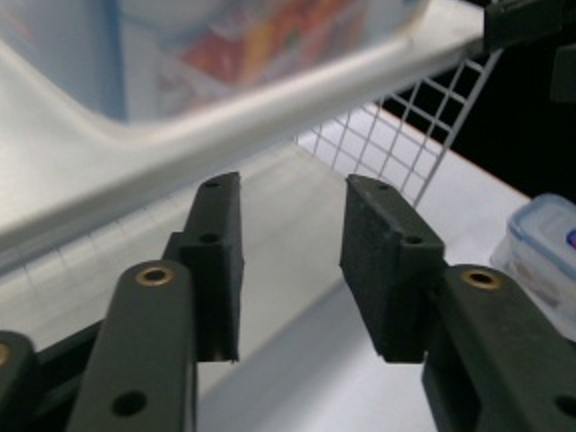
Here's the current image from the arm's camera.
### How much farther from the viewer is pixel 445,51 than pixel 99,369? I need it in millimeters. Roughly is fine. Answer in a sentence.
I'd say 176 mm.

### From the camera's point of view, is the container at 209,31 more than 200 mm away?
Nope.

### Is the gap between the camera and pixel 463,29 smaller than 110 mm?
Nope.

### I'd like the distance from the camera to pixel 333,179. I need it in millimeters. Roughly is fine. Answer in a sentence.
It's roughly 444 mm from the lens.

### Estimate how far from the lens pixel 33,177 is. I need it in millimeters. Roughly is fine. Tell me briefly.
About 109 mm.

